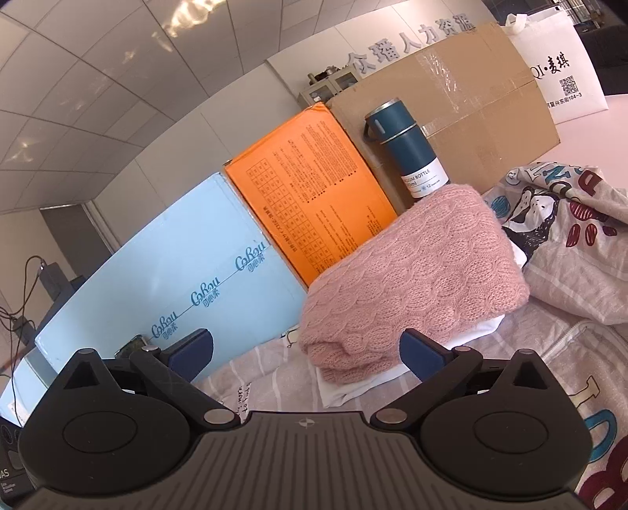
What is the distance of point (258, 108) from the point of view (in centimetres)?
373.8

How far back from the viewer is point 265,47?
3.13m

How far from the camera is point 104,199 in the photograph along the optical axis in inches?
147.87

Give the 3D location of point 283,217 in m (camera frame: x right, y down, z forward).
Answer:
(-0.035, -0.075, 0.492)

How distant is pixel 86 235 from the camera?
334.3 centimetres

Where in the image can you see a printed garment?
(569, 235)

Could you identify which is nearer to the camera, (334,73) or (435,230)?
(435,230)

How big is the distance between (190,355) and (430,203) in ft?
0.81

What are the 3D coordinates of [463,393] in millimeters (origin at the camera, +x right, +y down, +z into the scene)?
(46, 38, 69)

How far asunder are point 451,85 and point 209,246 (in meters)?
0.49

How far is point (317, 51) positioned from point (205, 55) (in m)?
1.84

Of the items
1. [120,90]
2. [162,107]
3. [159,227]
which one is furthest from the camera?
[162,107]

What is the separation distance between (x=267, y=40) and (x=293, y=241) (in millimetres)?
3762

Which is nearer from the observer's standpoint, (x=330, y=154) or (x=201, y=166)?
(x=330, y=154)

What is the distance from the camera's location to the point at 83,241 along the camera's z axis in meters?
3.23

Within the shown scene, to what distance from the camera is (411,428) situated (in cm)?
5.4

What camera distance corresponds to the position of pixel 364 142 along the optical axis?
452 mm

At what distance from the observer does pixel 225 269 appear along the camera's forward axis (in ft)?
1.43
